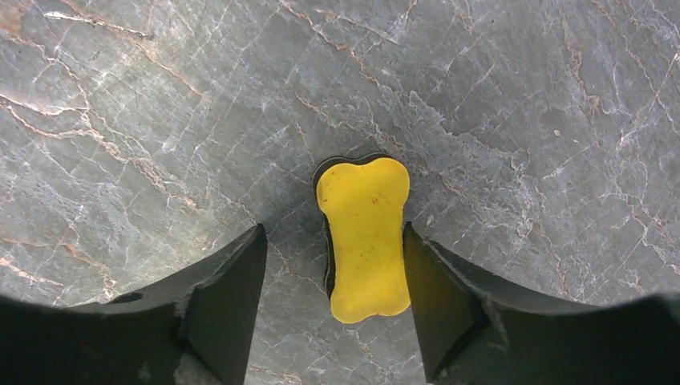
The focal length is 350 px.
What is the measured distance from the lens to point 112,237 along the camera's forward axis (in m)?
0.14

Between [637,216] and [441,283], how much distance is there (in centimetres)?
16.7

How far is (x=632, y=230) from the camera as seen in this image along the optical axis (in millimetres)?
190

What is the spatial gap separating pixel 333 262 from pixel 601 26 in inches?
6.33

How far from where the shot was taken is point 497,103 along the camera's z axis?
0.517 feet

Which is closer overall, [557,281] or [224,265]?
[224,265]

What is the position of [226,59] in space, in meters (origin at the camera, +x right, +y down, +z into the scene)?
(-0.044, -0.052, 0.134)

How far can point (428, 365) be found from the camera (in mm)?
107

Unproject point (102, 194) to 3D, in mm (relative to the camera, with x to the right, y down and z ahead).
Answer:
(-96, 0, 139)

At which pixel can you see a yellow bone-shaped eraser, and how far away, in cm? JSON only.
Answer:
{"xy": [364, 236], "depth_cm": 14.1}

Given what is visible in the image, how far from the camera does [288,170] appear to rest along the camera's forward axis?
0.15 m

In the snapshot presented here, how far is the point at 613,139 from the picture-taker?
173 millimetres

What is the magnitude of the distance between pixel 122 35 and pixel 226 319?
11.0 cm

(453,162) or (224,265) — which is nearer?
(224,265)

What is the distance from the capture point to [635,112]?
6.72 inches

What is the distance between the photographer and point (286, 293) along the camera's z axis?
16.4cm

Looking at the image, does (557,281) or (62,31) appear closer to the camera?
(62,31)

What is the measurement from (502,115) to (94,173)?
17.7 centimetres
